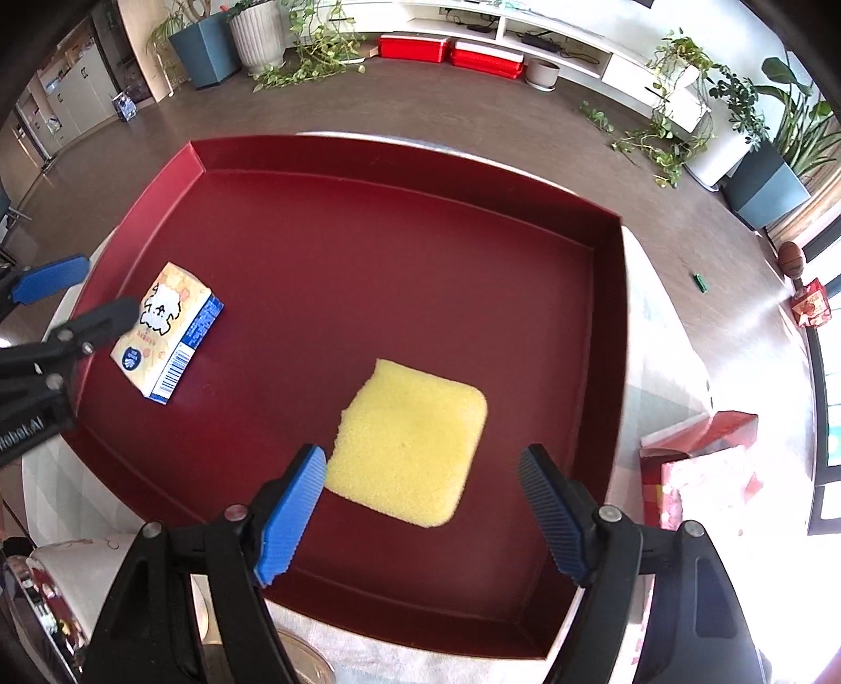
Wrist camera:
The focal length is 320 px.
Would a ruler show the yellow sponge as wider than 4 cm?
A) Yes
B) No
=> A
Give me the direct distance from the tray located at (410,221) to the yellow sponge located at (410,441).
A) 21.7 cm
B) 51.0 cm
C) 14.2 cm
D) 33.3 cm
=> C
